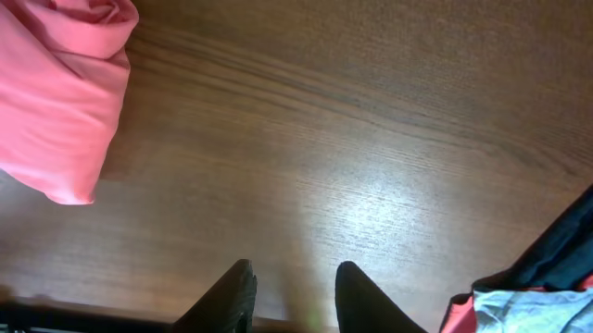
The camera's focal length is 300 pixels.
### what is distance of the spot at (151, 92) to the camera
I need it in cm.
25.0cm

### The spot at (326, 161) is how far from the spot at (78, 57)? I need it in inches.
8.0in

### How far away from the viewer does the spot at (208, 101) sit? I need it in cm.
25.6cm

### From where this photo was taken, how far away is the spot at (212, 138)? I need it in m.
0.271m

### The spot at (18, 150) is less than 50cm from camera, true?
Yes

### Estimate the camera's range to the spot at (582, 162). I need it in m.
0.297m

